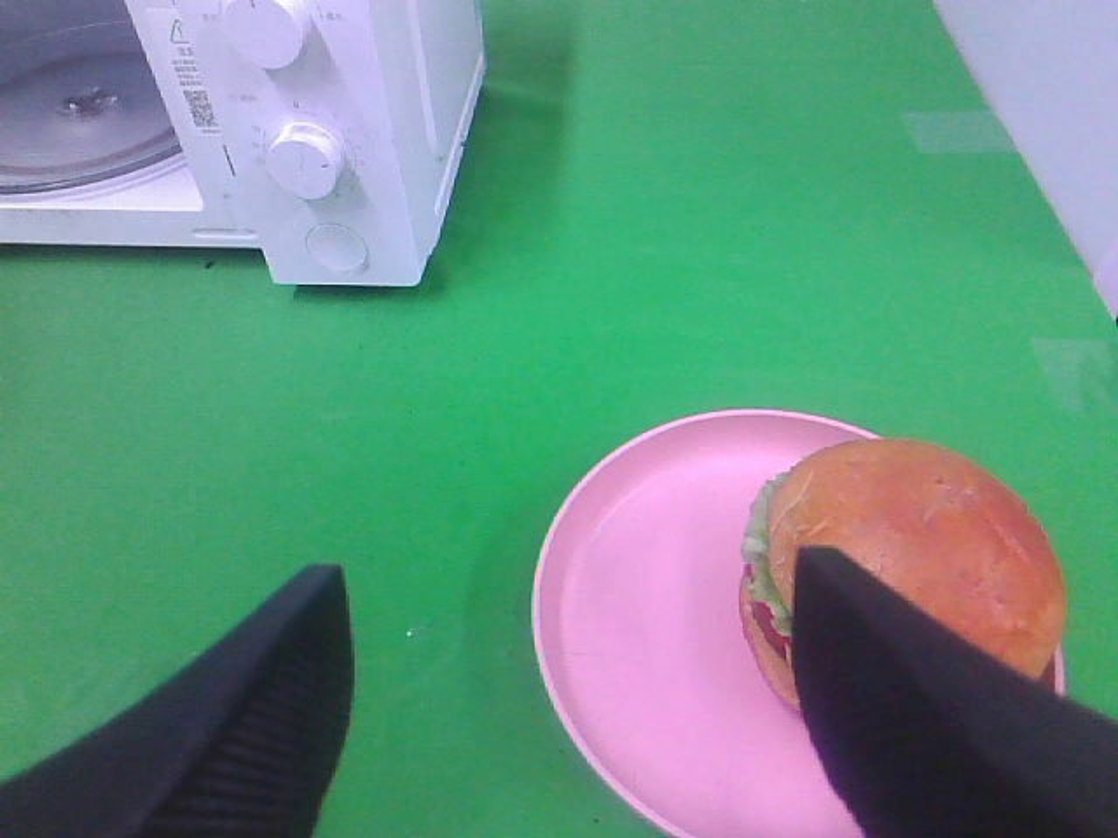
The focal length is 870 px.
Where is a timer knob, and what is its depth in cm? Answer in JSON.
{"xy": [304, 157], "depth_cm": 44.8}
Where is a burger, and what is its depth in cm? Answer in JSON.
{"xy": [917, 514], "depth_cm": 32.0}
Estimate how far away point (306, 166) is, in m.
0.452
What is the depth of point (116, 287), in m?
0.550
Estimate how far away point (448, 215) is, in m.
0.604
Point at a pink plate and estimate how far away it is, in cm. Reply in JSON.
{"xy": [661, 697], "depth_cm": 37.3}
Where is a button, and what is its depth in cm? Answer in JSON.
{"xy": [336, 245], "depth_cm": 50.8}
